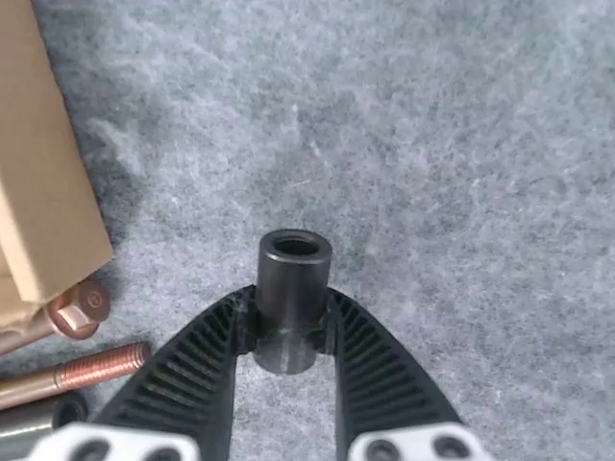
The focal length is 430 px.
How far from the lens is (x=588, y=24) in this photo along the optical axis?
0.400 feet

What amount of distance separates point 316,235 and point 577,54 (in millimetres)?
91

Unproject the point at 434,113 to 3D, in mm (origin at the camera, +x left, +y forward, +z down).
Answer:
(-35, 129, -35)

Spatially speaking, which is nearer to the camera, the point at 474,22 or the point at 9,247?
the point at 9,247

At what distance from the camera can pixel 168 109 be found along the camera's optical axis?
0.438 ft

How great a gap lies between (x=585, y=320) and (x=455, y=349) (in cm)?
4.2

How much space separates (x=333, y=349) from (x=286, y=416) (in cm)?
5.6

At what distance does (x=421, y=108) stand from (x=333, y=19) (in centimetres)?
3.6

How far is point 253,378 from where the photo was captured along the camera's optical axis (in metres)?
0.15

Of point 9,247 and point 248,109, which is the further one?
point 248,109

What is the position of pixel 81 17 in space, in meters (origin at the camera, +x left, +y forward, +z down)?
(0.070, 0.129, -0.063)

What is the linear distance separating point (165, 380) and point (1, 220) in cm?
5.3

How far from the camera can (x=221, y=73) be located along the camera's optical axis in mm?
130

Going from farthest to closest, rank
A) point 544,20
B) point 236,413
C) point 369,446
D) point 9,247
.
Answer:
1. point 236,413
2. point 544,20
3. point 9,247
4. point 369,446

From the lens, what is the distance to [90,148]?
13.7cm

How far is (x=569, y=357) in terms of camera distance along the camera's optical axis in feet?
0.47

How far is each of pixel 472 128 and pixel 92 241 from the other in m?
0.12

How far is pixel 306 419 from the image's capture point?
15.3cm

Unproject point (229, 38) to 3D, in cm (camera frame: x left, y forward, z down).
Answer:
(2.6, 12.8, -5.7)

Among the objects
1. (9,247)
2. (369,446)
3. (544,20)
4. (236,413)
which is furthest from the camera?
(236,413)

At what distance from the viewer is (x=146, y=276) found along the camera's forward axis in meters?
0.15

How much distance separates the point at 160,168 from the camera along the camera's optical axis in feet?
0.45

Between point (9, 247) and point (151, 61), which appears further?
point (151, 61)
